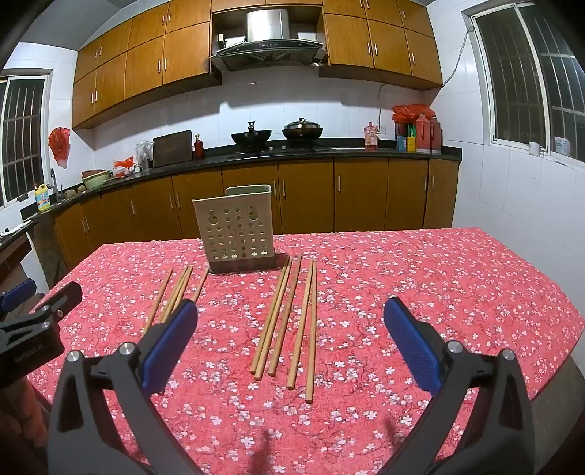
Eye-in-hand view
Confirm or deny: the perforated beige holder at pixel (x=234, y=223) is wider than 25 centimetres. no
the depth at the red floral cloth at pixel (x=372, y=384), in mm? 186 millimetres
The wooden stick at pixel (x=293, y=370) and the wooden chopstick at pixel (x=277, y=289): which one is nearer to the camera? the wooden stick
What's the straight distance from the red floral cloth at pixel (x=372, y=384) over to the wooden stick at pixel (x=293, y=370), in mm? 87 millimetres
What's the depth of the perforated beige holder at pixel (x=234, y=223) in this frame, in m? 0.367 metres
